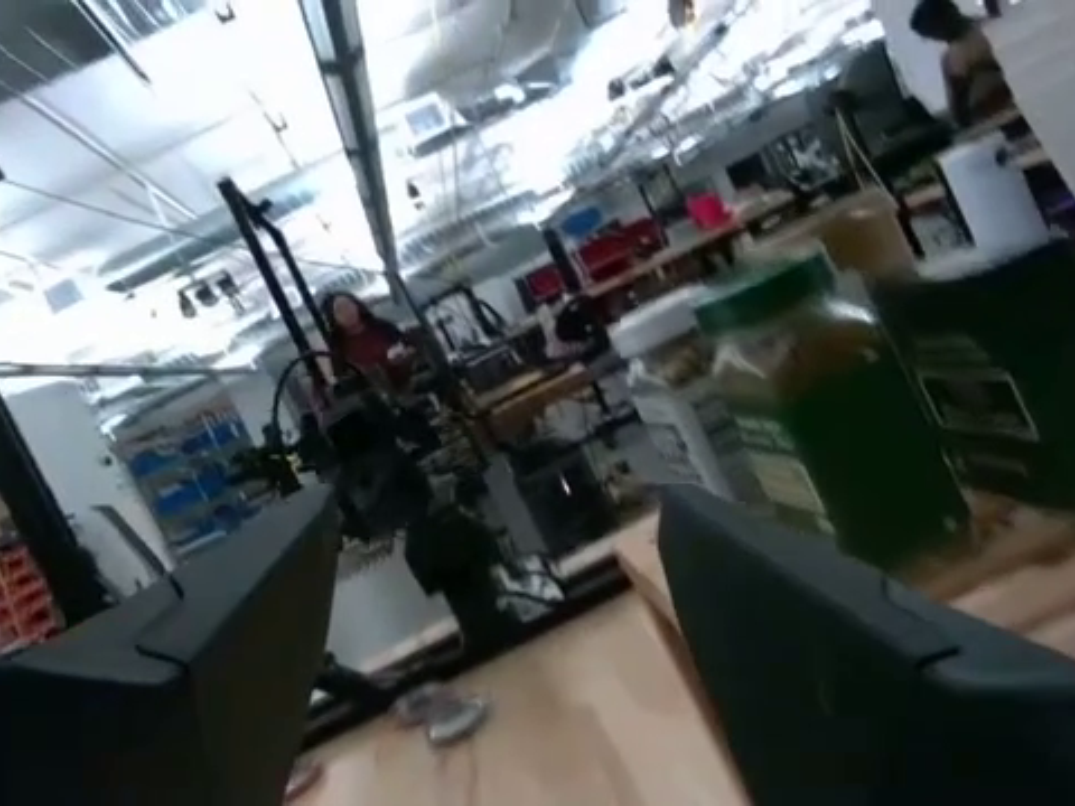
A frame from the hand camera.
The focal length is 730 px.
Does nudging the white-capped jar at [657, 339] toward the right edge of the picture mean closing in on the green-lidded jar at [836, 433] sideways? yes
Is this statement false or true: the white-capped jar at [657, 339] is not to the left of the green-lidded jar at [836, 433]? false
